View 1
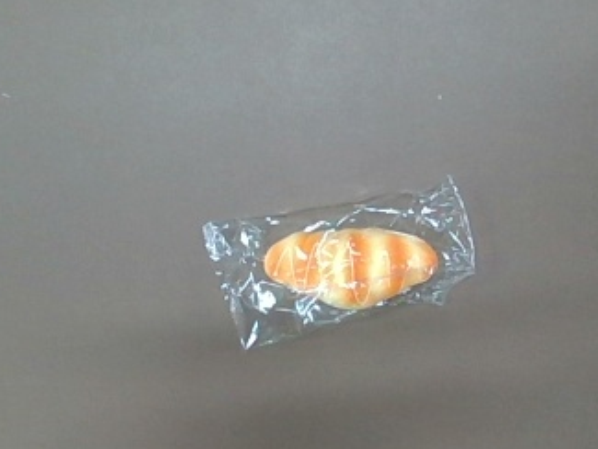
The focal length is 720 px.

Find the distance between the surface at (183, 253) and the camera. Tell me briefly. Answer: Looks like 56.2 centimetres.
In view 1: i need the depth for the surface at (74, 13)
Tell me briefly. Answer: Maybe 55.2 centimetres.
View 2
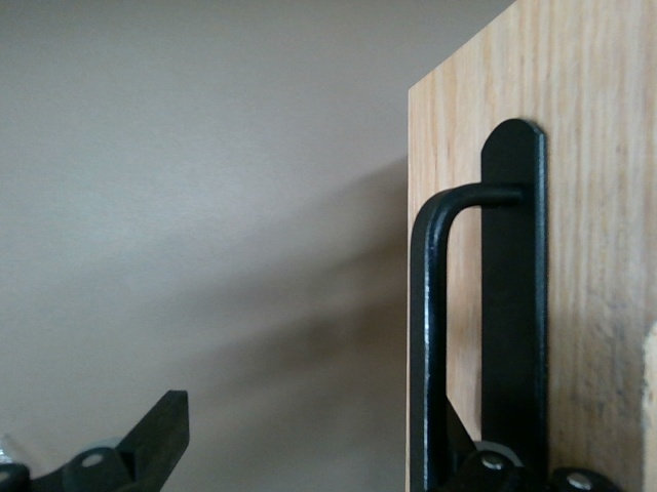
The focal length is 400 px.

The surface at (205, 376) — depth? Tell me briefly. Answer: Roughly 34.6 centimetres from the viewpoint.
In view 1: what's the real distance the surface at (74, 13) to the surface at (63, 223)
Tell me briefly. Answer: Just about 15.6 centimetres.
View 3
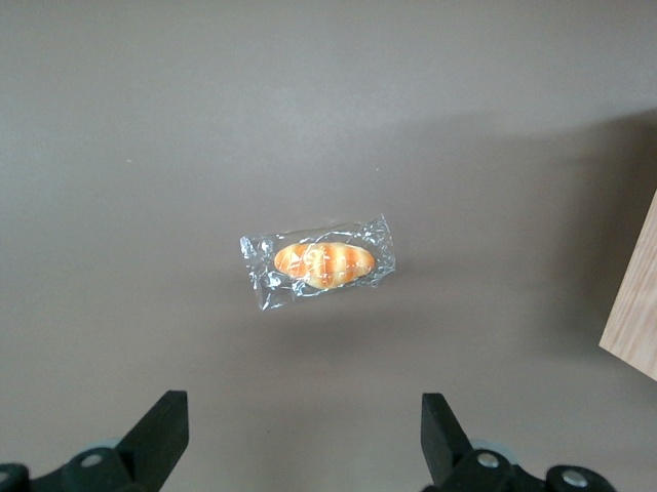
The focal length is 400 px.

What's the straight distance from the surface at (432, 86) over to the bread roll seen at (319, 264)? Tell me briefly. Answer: About 27.3 centimetres.
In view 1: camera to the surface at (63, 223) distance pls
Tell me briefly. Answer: Looks like 56.5 centimetres.
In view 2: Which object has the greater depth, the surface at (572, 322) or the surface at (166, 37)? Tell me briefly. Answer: It's the surface at (166, 37).
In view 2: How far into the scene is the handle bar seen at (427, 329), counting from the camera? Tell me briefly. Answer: Around 11.2 centimetres.
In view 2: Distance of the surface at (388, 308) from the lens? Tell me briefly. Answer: 38.1 centimetres or so.
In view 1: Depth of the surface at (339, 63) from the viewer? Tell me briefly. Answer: 54.8 centimetres or so.
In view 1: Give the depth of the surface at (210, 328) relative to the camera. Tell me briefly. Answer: The camera is 56.6 centimetres from the surface at (210, 328).
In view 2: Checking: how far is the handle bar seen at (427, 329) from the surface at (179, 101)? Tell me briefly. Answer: roughly 31.1 centimetres
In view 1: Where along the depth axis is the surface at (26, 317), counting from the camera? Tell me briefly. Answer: It's roughly 57.2 centimetres from the lens.
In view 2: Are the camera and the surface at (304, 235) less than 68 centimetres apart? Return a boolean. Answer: True
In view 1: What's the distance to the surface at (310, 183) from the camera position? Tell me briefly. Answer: About 55.4 centimetres from the camera.
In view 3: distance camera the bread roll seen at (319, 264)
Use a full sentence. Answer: The camera is 52.9 centimetres from the bread roll seen at (319, 264).
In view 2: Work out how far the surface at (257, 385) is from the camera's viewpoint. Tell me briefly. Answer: Close to 35.6 centimetres.
